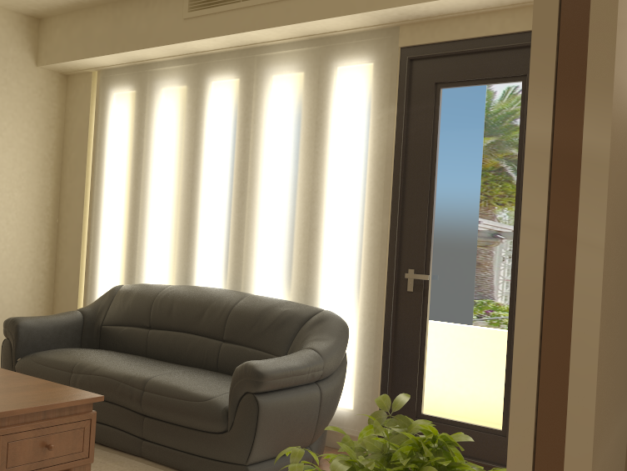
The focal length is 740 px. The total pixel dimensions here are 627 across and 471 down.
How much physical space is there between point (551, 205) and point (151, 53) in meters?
4.94

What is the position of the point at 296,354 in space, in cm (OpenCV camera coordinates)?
(-9, 64, 399)

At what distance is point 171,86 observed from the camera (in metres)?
5.59

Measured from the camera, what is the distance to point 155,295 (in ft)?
16.6

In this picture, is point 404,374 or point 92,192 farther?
point 92,192

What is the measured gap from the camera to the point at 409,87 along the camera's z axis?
4415 mm

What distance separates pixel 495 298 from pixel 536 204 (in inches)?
126

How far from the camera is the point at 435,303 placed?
169 inches

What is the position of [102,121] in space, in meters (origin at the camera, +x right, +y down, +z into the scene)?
(-1.74, -0.94, 6.06)

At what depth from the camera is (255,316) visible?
14.7ft

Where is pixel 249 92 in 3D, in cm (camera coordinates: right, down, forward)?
(-44, -99, 512)

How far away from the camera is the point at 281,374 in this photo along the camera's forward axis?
147 inches

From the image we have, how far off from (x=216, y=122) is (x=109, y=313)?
5.14ft

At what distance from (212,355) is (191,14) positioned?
2.33 meters

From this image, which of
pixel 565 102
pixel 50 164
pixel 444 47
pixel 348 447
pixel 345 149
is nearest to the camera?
pixel 565 102

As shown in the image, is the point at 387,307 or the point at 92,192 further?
the point at 92,192

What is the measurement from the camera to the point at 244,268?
16.6ft

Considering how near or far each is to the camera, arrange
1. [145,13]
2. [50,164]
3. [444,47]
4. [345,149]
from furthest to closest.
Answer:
[50,164] > [145,13] > [345,149] > [444,47]

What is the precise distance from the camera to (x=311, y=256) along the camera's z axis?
187 inches

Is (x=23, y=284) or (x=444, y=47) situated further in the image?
(x=23, y=284)

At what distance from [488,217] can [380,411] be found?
9.23ft

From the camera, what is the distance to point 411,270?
435 centimetres

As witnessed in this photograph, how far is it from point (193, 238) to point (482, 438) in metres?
2.49
